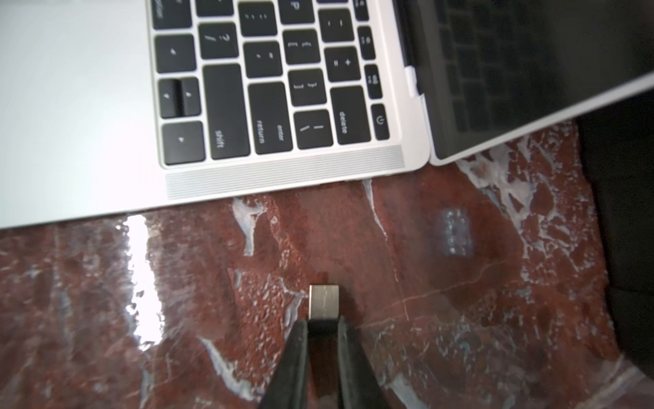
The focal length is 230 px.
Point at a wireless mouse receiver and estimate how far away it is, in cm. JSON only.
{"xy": [324, 300], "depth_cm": 9.9}
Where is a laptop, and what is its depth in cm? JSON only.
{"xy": [70, 123], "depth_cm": 9.2}
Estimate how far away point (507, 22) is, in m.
0.075
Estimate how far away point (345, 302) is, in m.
0.108
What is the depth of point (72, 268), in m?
0.094
